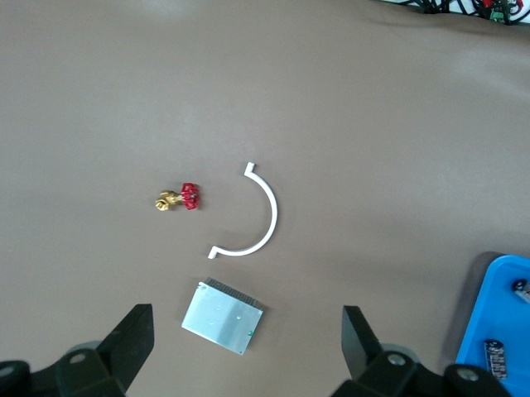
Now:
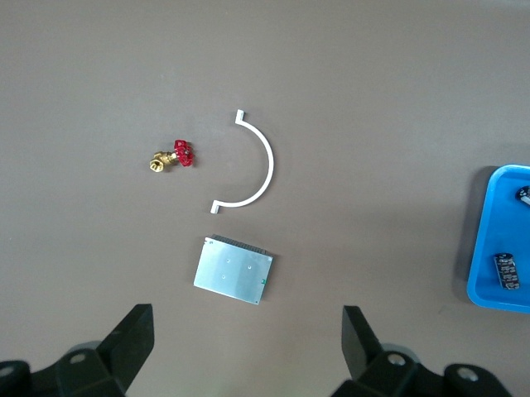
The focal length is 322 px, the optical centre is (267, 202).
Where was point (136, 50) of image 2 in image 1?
[158, 89]
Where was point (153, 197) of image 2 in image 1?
[154, 232]
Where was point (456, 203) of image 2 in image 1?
[453, 283]
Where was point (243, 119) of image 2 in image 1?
[253, 171]
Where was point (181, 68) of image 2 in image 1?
[200, 112]
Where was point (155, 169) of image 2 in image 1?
[160, 207]
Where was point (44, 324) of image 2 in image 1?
[28, 340]
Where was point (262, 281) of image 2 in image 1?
[250, 333]
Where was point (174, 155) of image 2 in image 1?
[180, 197]
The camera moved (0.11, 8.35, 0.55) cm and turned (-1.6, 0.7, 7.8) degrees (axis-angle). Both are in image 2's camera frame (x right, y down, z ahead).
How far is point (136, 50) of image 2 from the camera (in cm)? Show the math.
In image 1: (158, 89)
Lens distortion: small
Corrected for the turn = (158, 89) rotated by (1.6, -0.7, -7.8) degrees = (137, 95)
Disparity in y = 95 - 50 = 45 px
Pixels from centre = 95 - 202 = -107 px
Depth = (focal length × move down - pixels from centre × move ahead) / disparity = (322 × 8.35 - (-107) × 0.55) / 45 = (2688.7 - (-58.85)) / 45 = 2747.55 / 45 = 61.1 cm
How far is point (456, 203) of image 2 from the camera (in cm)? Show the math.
In image 1: (453, 283)
Lens distortion: small
Corrected for the turn = (453, 283) rotated by (1.6, -0.7, -7.8) degrees = (455, 248)
Disparity in y = 248 - 203 = 45 px
Pixels from centre = 248 - 202 = 46 px
Depth = (focal length × move down - pixels from centre × move ahead) / disparity = (322 × 8.35 - 46 × 0.55) / 45 = (2688.7 - 25.3) / 45 = 2663.4 / 45 = 59.2 cm
